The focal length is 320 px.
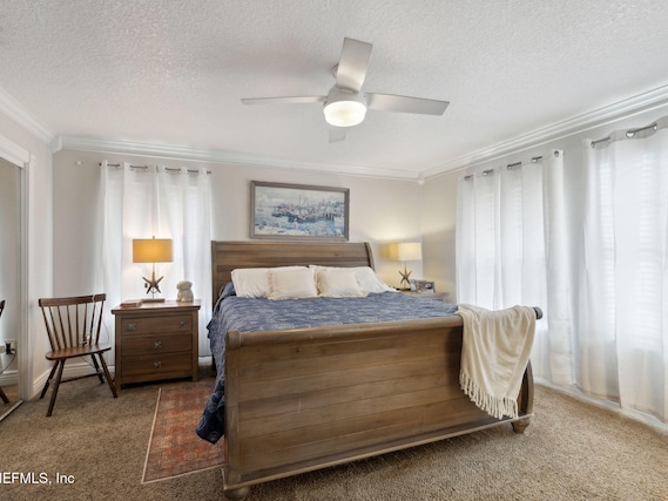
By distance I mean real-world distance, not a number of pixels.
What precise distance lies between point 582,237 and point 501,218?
0.79 m

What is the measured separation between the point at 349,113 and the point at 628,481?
255cm

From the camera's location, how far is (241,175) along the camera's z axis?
12.5 feet

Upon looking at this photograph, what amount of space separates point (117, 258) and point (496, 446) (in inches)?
145

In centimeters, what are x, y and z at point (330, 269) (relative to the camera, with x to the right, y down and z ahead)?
(-5, 21, 367)

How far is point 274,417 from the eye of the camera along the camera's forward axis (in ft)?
5.23

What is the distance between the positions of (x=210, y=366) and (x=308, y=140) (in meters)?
2.64

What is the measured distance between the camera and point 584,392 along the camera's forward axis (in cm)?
280

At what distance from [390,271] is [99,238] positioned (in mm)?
3530

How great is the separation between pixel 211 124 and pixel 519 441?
3.42 meters

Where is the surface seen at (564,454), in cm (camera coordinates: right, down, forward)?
(140, 125, 202)

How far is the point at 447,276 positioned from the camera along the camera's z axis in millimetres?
4326

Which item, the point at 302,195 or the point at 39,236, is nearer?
the point at 39,236

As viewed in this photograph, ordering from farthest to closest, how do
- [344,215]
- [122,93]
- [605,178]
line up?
[344,215], [605,178], [122,93]

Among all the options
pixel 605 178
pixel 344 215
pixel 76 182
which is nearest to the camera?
pixel 605 178

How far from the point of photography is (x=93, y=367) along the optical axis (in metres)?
3.21

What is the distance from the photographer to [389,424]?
185 cm

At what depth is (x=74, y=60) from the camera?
1.87 meters

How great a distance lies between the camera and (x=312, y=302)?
3.02 meters

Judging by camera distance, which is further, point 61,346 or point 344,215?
point 344,215

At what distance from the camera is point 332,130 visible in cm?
232

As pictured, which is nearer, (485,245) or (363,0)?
(363,0)

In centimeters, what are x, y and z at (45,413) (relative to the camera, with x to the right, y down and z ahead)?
(-220, 124, 234)
